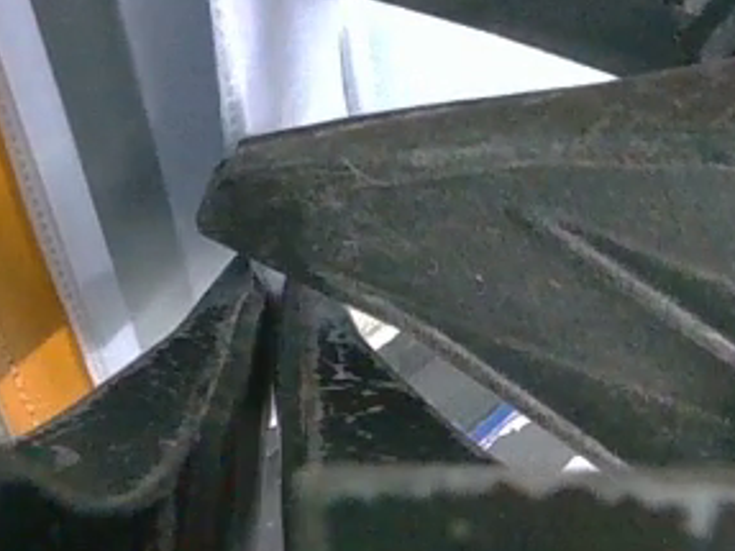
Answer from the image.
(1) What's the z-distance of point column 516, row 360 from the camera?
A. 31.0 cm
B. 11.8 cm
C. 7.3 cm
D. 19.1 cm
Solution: B. 11.8 cm
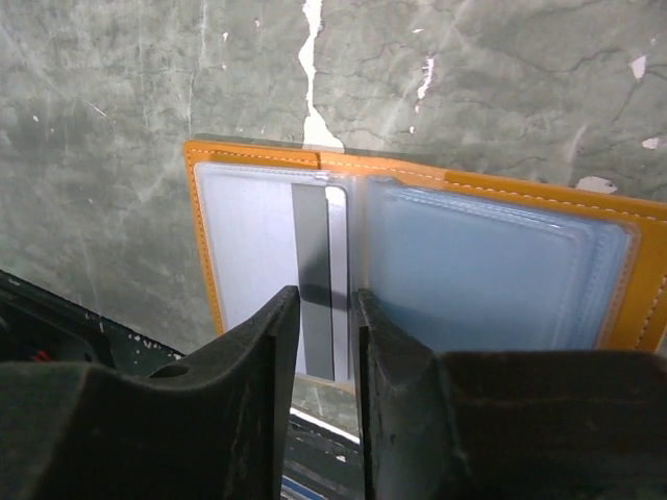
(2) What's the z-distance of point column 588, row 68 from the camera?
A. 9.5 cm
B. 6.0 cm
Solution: A. 9.5 cm
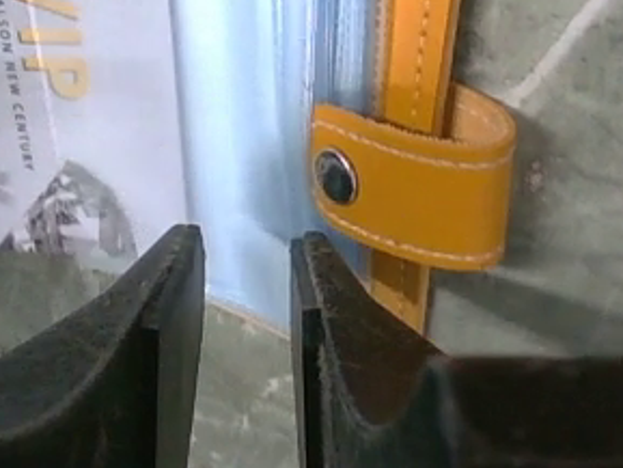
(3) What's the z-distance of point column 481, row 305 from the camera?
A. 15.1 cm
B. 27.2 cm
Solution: A. 15.1 cm
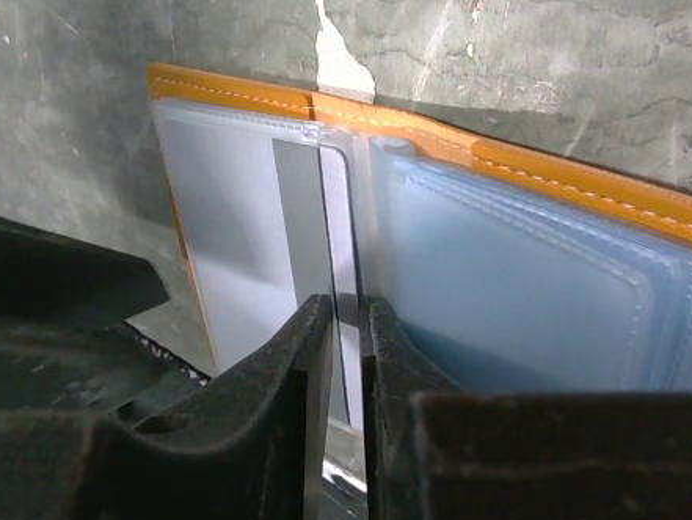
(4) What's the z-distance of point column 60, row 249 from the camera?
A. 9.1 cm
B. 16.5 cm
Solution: B. 16.5 cm
